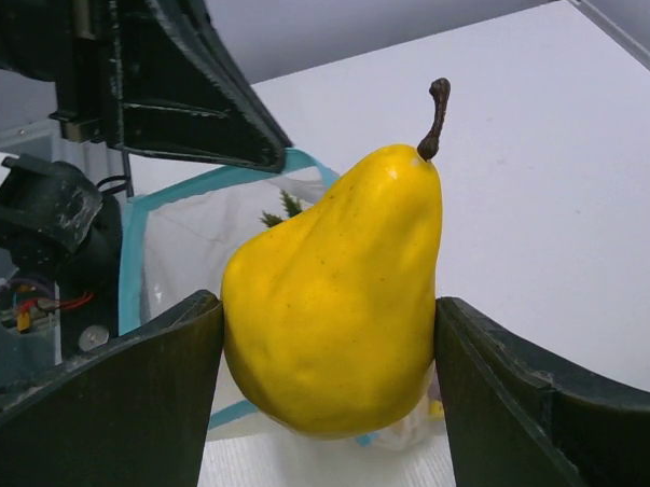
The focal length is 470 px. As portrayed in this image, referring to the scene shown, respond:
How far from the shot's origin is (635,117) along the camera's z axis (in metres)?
0.568

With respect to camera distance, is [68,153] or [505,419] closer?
[505,419]

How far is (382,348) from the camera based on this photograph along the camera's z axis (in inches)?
4.87

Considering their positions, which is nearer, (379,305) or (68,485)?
(68,485)

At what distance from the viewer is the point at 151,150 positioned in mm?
234

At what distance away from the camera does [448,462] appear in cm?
38.3

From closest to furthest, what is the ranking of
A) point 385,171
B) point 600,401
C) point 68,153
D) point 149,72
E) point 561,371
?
point 600,401 → point 561,371 → point 385,171 → point 149,72 → point 68,153

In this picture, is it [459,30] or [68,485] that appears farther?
[459,30]

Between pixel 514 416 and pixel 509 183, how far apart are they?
1.635 feet

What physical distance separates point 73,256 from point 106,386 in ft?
1.349

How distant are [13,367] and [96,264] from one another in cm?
13.1

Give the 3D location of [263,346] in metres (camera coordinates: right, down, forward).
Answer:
(-0.016, 0.028, 0.125)

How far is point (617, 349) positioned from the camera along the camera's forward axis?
16.47 inches

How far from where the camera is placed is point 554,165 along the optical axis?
54.1 centimetres

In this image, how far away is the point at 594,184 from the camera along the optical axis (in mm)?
520

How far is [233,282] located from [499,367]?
3.05 inches

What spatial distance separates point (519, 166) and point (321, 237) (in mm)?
487

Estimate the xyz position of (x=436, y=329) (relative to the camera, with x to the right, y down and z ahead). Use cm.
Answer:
(3.3, 2.5, 13.6)

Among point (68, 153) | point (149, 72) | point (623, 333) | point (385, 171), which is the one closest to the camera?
point (385, 171)

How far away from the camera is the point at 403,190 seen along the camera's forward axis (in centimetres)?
11.9

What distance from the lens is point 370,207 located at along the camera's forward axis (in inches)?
4.73

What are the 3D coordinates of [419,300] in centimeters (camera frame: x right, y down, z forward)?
(2.6, 1.5, 12.6)

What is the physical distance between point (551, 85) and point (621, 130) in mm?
110
